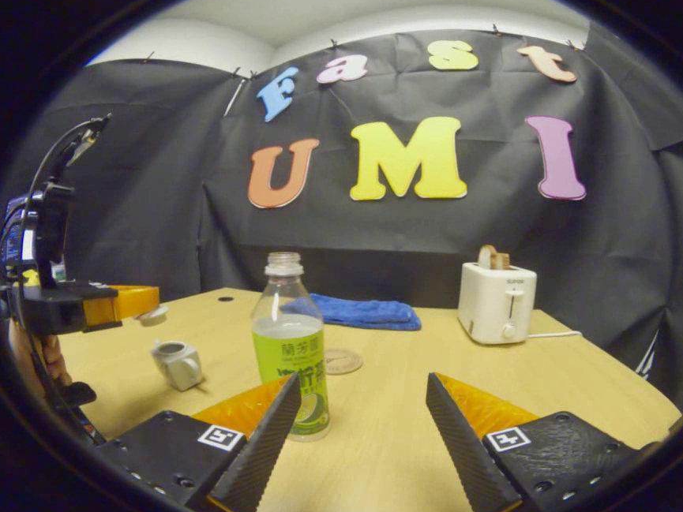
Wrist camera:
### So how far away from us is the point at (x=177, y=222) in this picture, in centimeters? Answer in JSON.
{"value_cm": 95.0}

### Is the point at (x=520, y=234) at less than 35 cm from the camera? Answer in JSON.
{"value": false}

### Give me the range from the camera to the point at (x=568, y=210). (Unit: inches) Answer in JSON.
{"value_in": 21.1}

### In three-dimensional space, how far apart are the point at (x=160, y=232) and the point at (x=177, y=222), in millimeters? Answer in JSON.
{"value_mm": 113}

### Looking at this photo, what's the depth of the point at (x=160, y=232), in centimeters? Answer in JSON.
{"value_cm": 95.9}

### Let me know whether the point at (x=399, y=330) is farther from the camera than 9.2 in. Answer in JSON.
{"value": true}

